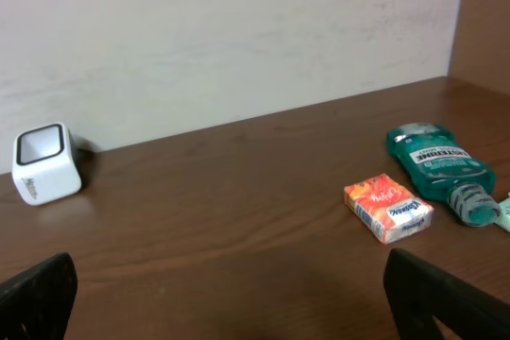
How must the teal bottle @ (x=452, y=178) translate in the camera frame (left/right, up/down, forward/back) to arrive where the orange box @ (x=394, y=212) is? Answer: Left 3 in; down 1 in; back 1 in.
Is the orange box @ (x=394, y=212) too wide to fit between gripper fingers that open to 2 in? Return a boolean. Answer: True
